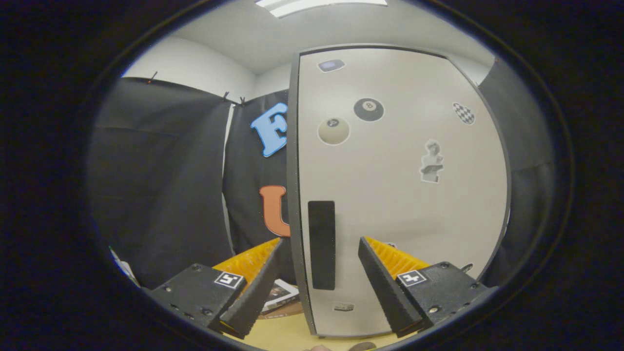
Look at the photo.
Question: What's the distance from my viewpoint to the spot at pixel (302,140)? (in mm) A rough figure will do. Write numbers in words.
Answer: two hundred twenty-two millimetres

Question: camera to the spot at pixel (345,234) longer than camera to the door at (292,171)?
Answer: no

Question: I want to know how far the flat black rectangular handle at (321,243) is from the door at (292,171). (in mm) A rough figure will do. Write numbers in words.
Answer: one hundred eighteen millimetres

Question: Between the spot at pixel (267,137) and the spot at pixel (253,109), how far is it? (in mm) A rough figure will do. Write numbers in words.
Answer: three hundred fifty-four millimetres

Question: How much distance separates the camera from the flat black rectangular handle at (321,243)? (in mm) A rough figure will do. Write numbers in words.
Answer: one hundred eighty-one millimetres

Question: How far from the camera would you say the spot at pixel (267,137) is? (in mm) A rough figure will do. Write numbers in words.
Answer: one thousand five millimetres

